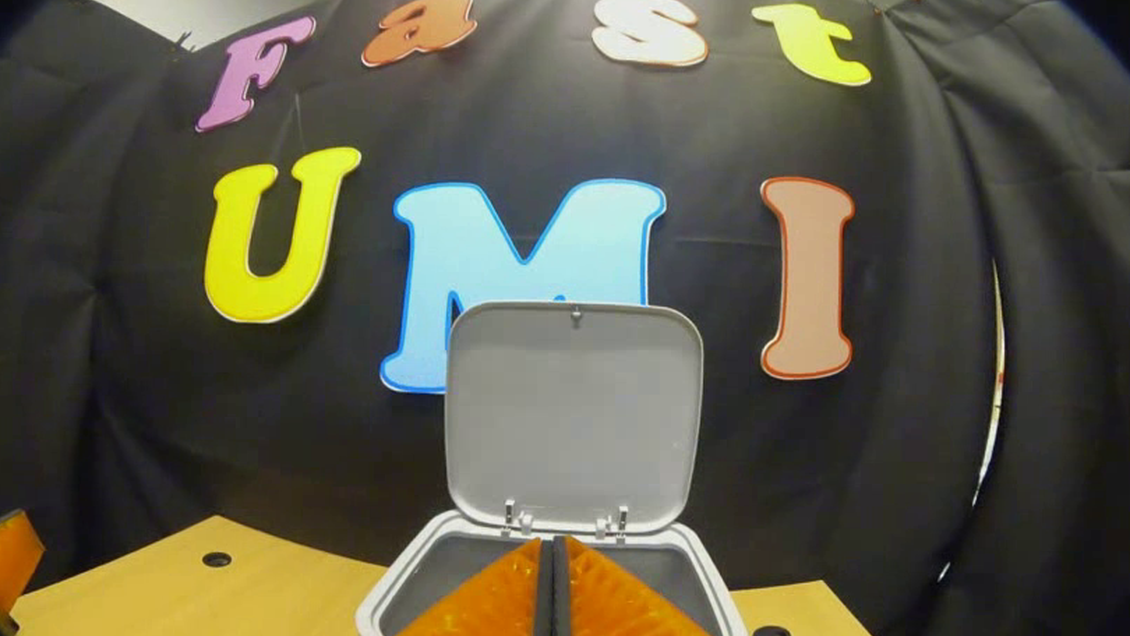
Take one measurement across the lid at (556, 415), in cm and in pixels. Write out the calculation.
Real span ≈ 18.2 cm
Opposite edges: (445, 409), (697, 424)
Span in the image = √((697 − 445)² + (424 − 409)²) = 252 px
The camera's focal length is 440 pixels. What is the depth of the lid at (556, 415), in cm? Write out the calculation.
Depth = focal length × real span / span in the image = 440 × 18.2 / 252 = 31.8 cm
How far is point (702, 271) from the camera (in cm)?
50.2
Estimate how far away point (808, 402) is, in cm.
52.1
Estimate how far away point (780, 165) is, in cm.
49.2
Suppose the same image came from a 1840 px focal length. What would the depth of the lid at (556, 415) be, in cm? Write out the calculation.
Depth = focal length × real span / span in the image = 1840 × 18.2 / 252 = 132.9 cm
